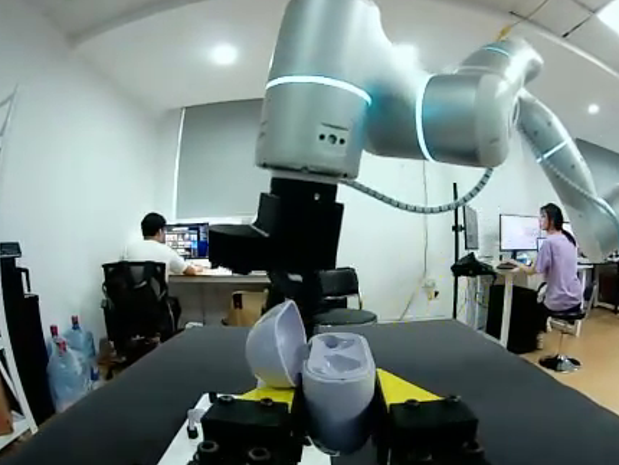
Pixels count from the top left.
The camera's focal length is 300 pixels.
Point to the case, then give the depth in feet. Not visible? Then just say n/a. <339, 387>, 0.3 feet
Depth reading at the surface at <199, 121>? About 10.0 feet
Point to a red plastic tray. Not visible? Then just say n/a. n/a
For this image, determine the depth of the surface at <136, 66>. About 6.6 feet
